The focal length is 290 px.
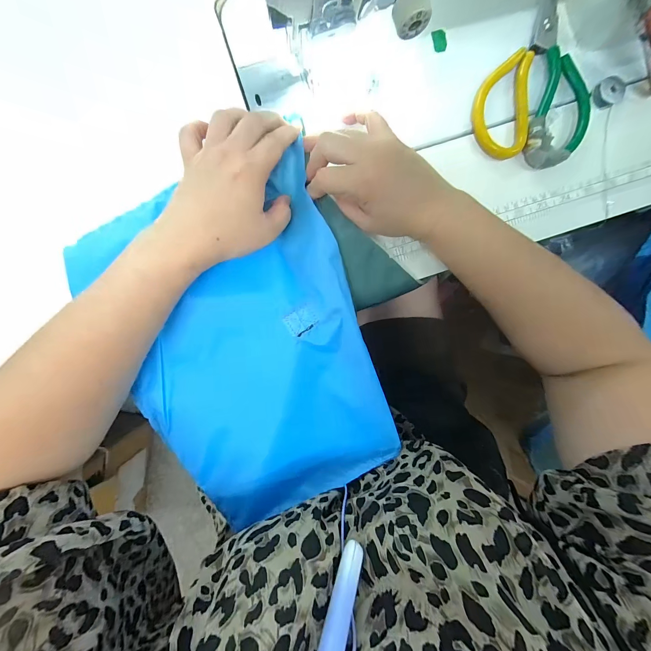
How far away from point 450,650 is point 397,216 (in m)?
0.279

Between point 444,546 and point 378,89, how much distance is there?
0.380m

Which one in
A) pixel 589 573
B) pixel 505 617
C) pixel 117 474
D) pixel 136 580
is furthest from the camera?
pixel 117 474

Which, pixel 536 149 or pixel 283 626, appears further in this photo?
pixel 536 149

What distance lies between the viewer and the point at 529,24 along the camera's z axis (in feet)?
0.944

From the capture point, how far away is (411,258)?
0.287 metres

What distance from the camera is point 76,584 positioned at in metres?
0.172

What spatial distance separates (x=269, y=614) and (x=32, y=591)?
0.420ft

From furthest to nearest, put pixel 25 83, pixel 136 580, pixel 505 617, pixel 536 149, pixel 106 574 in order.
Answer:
pixel 25 83
pixel 536 149
pixel 136 580
pixel 106 574
pixel 505 617

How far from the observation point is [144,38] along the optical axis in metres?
0.483

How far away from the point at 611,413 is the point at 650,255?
24.5cm

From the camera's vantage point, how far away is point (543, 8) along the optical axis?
28.6 cm

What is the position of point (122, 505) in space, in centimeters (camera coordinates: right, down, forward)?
(-59.6, 53.0, 85.0)

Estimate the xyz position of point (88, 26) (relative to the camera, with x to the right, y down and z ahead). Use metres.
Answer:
(-0.368, -0.464, 0.447)

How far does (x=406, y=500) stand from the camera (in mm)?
211

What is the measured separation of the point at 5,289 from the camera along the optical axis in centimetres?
37.5

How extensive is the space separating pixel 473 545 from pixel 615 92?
1.408 ft

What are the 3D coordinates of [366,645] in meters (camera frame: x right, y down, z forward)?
(0.023, 0.181, 0.163)

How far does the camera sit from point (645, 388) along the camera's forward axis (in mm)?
233

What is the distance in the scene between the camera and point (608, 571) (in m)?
0.175

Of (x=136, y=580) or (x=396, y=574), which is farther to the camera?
(x=136, y=580)

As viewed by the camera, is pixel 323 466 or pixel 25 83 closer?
pixel 323 466

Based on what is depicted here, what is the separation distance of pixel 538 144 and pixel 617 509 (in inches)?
11.98
